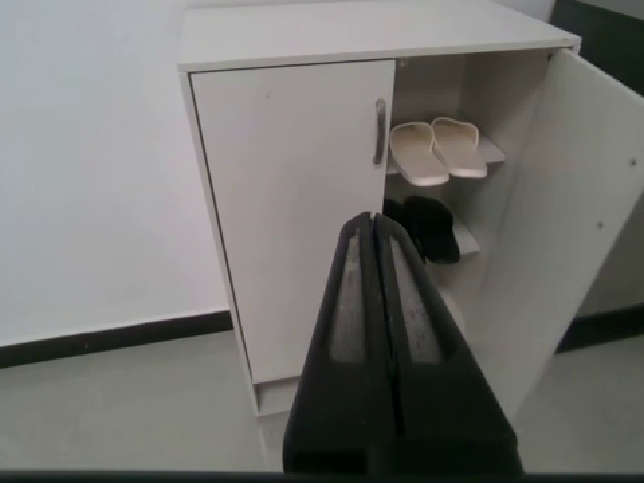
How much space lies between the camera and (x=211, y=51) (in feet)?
1.832

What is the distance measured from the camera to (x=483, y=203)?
0.939 meters

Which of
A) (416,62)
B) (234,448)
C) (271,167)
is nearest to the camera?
(271,167)

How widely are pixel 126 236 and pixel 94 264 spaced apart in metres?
0.119

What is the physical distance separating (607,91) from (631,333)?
3.271 feet

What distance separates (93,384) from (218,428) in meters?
0.370

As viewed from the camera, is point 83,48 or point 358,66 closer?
point 358,66

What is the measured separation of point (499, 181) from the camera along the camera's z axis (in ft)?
2.826

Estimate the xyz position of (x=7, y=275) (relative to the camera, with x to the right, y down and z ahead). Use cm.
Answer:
(-74.1, 8.1, 104.0)

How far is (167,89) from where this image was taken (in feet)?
2.786

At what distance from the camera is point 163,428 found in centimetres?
108.3

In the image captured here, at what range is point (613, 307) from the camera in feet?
3.740

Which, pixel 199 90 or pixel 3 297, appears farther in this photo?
pixel 3 297

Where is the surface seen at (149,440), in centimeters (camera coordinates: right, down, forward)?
(-42.0, 48.5, 106.2)

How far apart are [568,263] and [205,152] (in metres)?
0.599

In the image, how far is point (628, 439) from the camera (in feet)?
3.436

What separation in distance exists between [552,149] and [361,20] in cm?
37.0

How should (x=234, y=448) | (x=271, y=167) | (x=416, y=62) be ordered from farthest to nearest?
(x=234, y=448)
(x=416, y=62)
(x=271, y=167)

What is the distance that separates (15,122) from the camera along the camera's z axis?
0.835m

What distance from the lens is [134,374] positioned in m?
1.189

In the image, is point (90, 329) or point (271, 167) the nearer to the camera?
point (271, 167)

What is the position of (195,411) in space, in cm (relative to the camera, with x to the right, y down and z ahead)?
(-32.4, 43.3, 111.4)

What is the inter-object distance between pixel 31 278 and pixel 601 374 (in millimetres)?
1510
